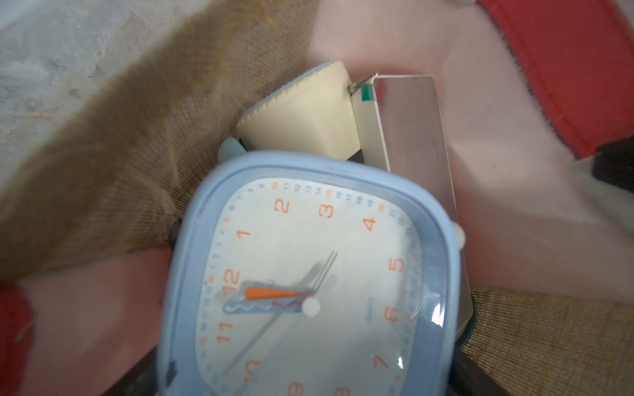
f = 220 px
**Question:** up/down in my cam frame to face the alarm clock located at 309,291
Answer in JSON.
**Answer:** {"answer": "up"}

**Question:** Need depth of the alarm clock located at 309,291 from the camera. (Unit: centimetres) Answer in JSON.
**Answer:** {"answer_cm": 7.6}

